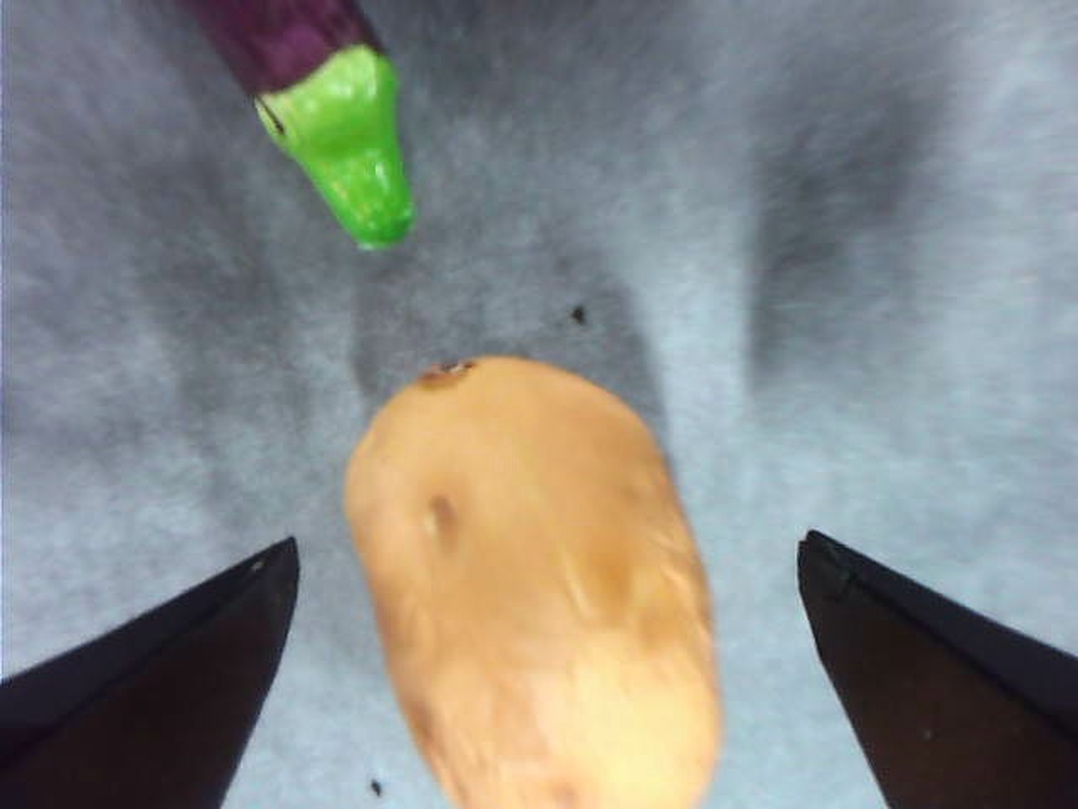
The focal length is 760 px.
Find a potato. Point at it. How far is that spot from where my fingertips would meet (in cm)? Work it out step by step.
Where the fingertips would meet: at (551, 560), depth: about 13.3 cm
Potato: at (526, 546), depth: about 11.3 cm
Ahead = object depth - fingertip depth = 11.3 - 13.3 = -2.0 cm
Right of the fingertips: about -0.4 cm
Down from the fingertips: about -0.6 cm
Total distance = sqrt(ahead^2 + right^2 + down^2) = sqrt((-2.0)^2 + (-0.4)^2 + (-0.6)^2) = 2.1 cm
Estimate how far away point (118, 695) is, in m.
0.08
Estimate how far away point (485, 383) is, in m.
0.12
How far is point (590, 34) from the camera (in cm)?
14.3
